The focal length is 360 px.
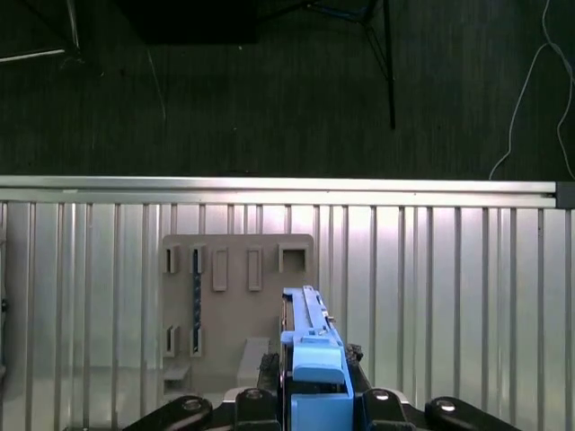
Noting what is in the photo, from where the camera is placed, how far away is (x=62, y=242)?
1.602 ft

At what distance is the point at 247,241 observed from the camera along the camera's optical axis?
48.2 cm

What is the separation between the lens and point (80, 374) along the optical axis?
487mm

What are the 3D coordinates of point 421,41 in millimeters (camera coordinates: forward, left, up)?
(1282, -489, 647)

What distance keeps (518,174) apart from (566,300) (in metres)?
0.951

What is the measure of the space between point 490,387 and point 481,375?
2.1 cm

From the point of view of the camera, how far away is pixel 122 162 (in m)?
1.295

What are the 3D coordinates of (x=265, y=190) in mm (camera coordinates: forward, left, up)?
(492, 30, 40)

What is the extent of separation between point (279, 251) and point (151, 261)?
7.17 inches

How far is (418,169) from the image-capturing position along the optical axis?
127.8 centimetres

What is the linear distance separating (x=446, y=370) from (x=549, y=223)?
25.3cm

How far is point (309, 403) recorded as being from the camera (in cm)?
11.6

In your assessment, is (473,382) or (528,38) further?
(528,38)

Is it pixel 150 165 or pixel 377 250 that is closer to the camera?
pixel 377 250

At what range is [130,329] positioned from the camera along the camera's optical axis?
48.9 cm

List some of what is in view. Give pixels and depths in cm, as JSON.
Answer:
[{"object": "grey fixture board", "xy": [238, 297], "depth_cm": 48.0}, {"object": "disk", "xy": [305, 324], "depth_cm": 17.7}, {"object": "ribbed metal worktop", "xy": [449, 297], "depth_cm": 49.4}]

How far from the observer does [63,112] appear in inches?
50.97

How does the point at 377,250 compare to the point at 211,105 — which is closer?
the point at 377,250
